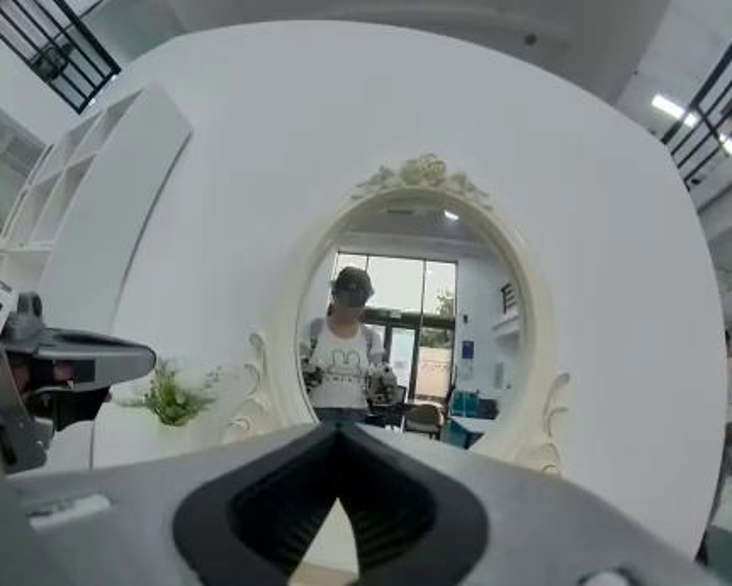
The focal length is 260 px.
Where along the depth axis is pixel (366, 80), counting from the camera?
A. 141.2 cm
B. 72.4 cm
B. 72.4 cm
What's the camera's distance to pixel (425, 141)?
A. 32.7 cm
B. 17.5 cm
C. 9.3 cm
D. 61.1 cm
D. 61.1 cm
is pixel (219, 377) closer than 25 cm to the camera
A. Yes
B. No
B. No
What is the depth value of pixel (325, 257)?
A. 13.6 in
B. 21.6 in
B. 21.6 in
